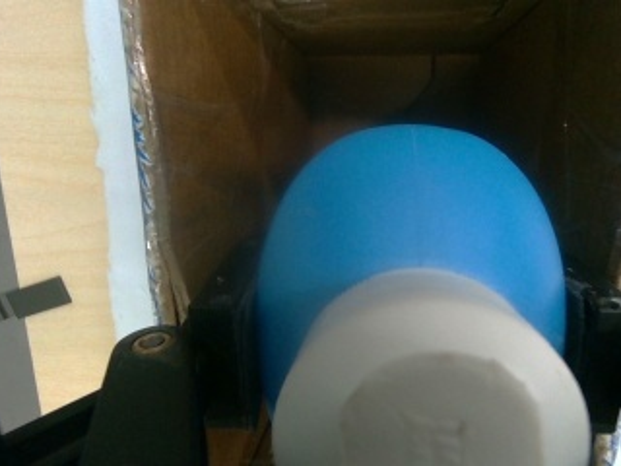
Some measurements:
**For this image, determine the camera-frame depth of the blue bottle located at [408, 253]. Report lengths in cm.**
6.8 cm.

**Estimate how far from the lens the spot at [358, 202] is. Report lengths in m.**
0.075 m.

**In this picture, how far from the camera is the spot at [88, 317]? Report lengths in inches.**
12.4 in.

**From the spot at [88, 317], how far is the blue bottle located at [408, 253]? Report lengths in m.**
0.307 m.

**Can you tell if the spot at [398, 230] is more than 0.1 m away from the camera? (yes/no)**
No.

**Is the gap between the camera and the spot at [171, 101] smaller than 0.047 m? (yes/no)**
No.

